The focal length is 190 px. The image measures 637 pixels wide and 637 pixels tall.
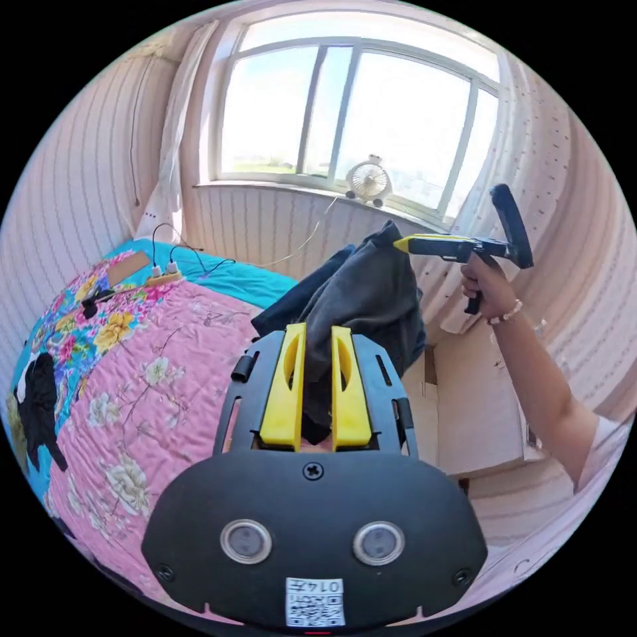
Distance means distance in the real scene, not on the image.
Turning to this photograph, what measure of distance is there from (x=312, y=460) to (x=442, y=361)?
1.605 metres

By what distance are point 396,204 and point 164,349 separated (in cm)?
142.5

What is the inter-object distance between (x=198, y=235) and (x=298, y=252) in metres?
1.044

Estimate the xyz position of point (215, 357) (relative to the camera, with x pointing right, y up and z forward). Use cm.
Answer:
(-32.1, -9.6, 50.9)

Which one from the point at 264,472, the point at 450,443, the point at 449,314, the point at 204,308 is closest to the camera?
the point at 264,472

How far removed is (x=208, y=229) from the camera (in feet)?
4.417

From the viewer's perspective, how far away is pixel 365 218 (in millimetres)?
991

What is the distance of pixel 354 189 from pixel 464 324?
113.1 cm

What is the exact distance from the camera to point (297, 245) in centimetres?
124.6

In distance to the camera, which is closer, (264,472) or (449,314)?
(264,472)

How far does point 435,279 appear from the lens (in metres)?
1.017

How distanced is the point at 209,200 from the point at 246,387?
5.737 feet

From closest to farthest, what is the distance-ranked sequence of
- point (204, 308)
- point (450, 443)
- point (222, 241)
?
1. point (204, 308)
2. point (450, 443)
3. point (222, 241)

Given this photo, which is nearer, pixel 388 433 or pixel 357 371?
pixel 388 433

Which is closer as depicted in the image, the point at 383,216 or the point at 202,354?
the point at 202,354

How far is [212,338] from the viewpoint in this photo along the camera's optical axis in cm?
55.0

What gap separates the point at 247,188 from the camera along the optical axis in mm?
1053

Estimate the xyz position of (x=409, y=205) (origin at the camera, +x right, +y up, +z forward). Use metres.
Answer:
(0.577, 0.781, 0.985)

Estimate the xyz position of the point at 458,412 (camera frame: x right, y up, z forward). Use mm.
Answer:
(851, -538, 898)

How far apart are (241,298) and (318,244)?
0.735 meters

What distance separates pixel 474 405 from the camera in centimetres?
79.4

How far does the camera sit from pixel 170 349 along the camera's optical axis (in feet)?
1.594

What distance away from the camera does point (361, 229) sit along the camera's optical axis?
104.5cm
